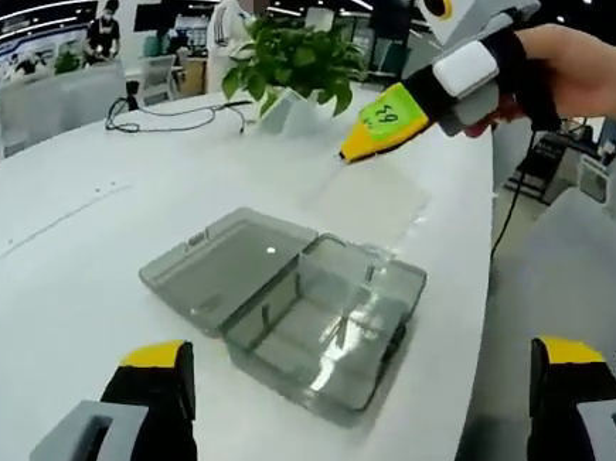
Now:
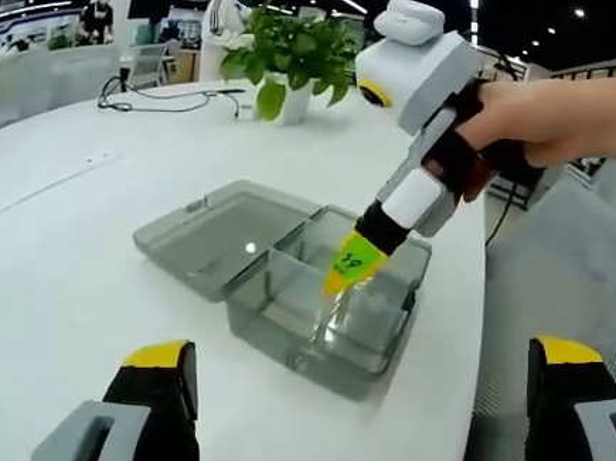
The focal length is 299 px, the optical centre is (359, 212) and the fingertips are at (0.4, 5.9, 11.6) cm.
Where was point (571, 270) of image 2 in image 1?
[575, 282]
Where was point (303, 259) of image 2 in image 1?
[299, 290]
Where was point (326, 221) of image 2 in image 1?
[322, 250]
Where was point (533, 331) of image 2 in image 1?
[535, 334]
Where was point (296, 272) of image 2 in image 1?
[292, 303]
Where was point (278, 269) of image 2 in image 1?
[275, 301]
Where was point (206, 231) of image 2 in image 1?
[208, 264]
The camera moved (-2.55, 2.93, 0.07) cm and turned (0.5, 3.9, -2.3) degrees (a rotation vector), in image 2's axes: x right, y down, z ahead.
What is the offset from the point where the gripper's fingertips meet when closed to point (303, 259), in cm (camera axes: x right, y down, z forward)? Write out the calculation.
Same point in image 1: (299, 290)
Lens distortion: small
Without the rotation = (299, 290) rotated by (-0.5, -3.9, 2.3) degrees = (274, 291)
Disparity in y = 291 - 259 = 32 px
Pixels from centre = 291 - 212 = 79 px
Depth = (focal length · move down - pixels from centre · move ahead) / disparity = (299 · 2.93 - 79 · 0.07) / 32 = (876.07 - 5.53) / 32 = 870.54 / 32 = 27.2 cm
Right of the camera = (x - centre x) · depth / focal length = (303 - 359) · 27.2 / 299 = -5.1 cm
Down from the camera = (y - centre y) · depth / focal length = (259 - 212) · 27.2 / 299 = 4.3 cm
Offset = (right, down, depth) - fingertips = (-5.1, 4.3, 27.2) - (0.4, 5.9, 11.6) = (-5.5, -1.6, 15.6) cm
Between the fingers? no
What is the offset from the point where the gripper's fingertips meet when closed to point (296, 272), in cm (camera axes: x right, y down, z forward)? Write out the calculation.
Same point in image 1: (292, 303)
Lens distortion: too large to triangulate
Depth ≈ 21.1 cm
Right of the camera ≈ -4.6 cm
Down from the camera ≈ 4.3 cm
Offset = (right, down, depth) - fingertips = (-4.6, 4.3, 21.1) - (0.4, 5.9, 11.6) = (-5.0, -1.6, 9.5) cm
Between the fingers? no
